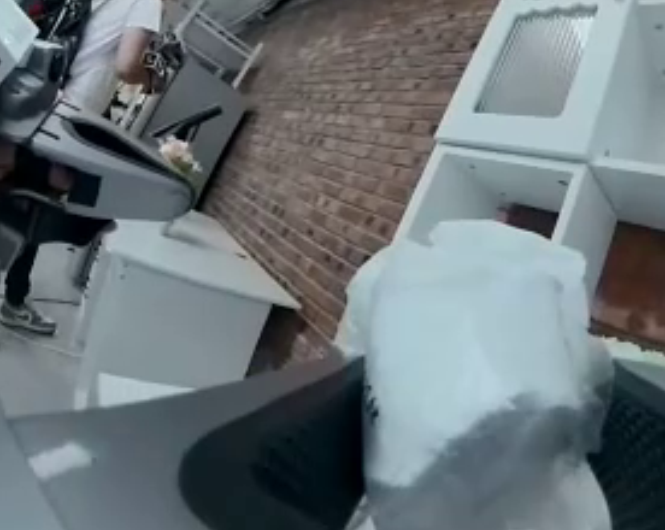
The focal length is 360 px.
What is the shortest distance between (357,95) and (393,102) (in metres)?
0.270

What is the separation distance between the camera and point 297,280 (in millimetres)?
1407

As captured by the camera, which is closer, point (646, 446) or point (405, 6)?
point (646, 446)

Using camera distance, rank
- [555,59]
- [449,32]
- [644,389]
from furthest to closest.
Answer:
[449,32]
[555,59]
[644,389]

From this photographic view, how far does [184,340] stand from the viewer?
112.9 cm

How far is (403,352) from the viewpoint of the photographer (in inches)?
3.38

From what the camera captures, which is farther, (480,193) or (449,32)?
(449,32)

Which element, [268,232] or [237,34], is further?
[237,34]

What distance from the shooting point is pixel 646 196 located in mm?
365

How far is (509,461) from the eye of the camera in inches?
3.00

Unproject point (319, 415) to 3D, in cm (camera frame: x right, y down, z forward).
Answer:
(-0.4, 3.1, 8.0)

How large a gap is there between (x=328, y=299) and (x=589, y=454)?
3.799 ft

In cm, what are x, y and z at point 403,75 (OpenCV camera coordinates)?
(23.1, -71.9, 127.2)

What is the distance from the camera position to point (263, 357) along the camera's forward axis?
1.451 m

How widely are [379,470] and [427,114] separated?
46.61 inches

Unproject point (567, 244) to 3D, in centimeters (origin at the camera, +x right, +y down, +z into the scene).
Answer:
(29.1, -1.6, 39.8)

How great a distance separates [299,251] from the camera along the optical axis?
1448mm

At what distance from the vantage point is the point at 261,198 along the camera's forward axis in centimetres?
185.3

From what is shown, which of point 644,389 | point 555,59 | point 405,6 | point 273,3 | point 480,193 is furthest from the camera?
point 273,3

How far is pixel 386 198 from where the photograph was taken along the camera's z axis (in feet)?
3.759

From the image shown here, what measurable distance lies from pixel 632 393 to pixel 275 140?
2.051 metres

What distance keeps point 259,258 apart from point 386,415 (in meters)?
1.638

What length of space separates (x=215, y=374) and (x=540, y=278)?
125.6 centimetres
